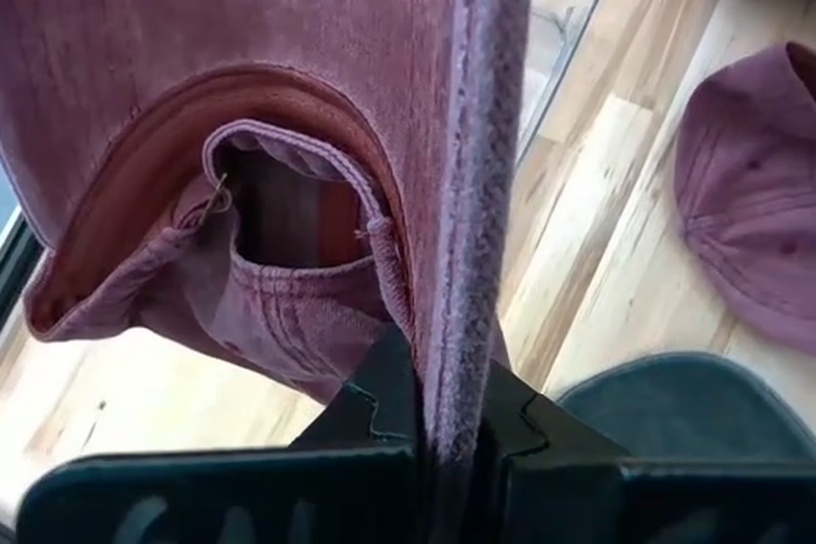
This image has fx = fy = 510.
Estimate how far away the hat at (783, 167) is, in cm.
31.6
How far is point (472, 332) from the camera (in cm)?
6.3
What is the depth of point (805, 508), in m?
0.04
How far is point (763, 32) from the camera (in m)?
0.38
